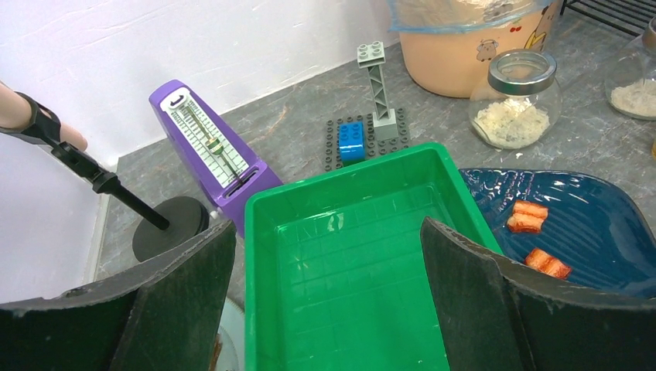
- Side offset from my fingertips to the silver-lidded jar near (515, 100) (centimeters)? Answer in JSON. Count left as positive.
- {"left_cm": -20.7}
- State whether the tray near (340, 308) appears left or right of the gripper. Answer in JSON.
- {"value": "right"}
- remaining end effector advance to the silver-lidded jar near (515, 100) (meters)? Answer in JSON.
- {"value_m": 0.229}
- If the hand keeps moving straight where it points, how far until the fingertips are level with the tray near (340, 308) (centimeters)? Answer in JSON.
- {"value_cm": 4.8}
